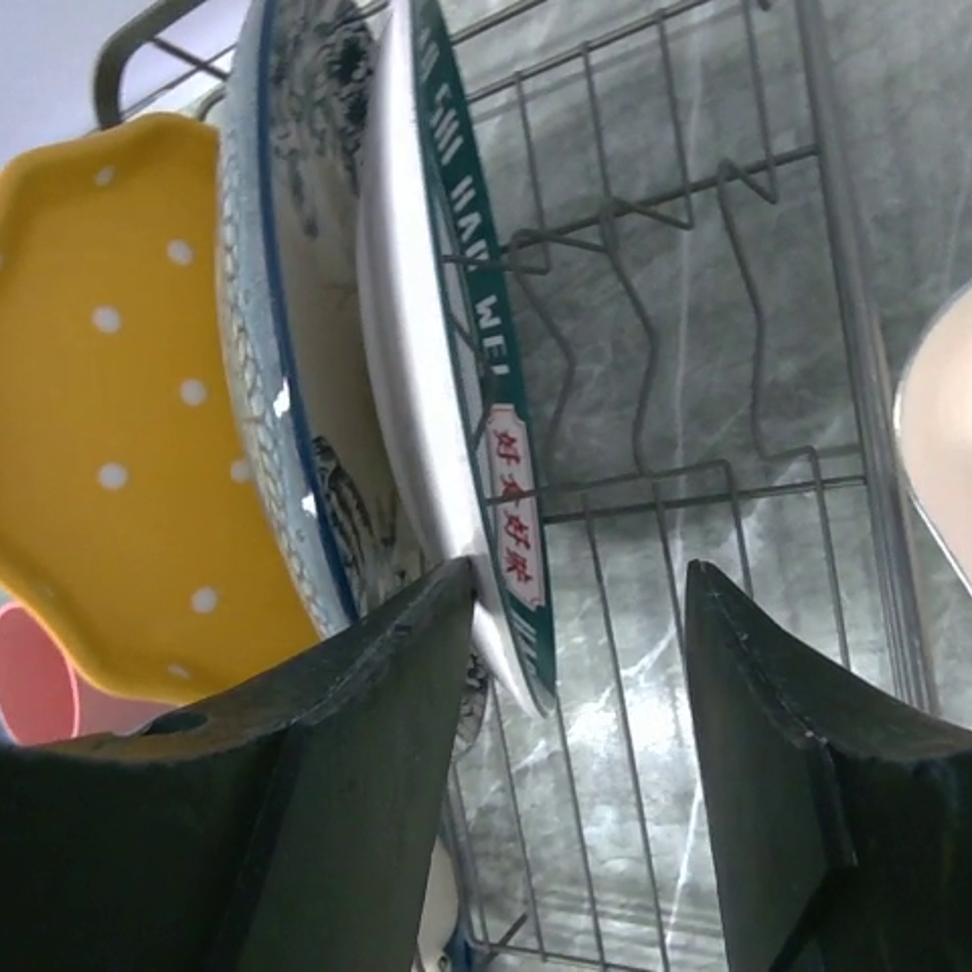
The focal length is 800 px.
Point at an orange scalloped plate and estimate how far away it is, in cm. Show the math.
Pixel: (98, 495)
Opposite edges: (45, 149), (153, 697)
Size in the image = sqrt((153 - 45)**2 + (697 - 149)**2) = 559 px
Actual size ~ 15.3 cm
Depth = focal length * actual size / size in the image = 800 * 15.3 / 559 = 21.9 cm
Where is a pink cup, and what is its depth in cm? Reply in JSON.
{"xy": [45, 703], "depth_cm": 39.4}
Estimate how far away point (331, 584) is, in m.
0.140
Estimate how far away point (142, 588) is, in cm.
23.3
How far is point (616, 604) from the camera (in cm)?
33.7
